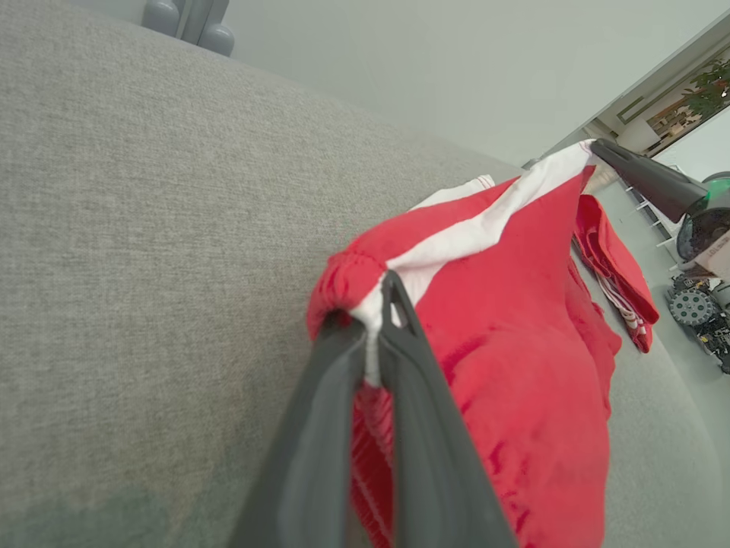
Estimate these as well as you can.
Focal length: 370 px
Input: If I'm looking through this camera, how far away is the point at column 223, row 383 in centimetres? Leave out the unit.
Output: 12.7
Input: How far is the point at column 498, row 207 from where the picture was taken in centimetres? Leave out the unit.
Output: 23.5
Input: Taking depth into account, what's the distance between the point at column 498, row 207 and the point at column 226, row 113 in centimetres? Leave out the unit.
Output: 17.1
Input: In this picture, how far from the camera is the point at column 283, row 211 in centimetres? Leave out the unit.
Output: 18.3
Input: Give me the depth of the point at column 452, row 277. I need it in centimetres. Leave out the unit.
Output: 20.5
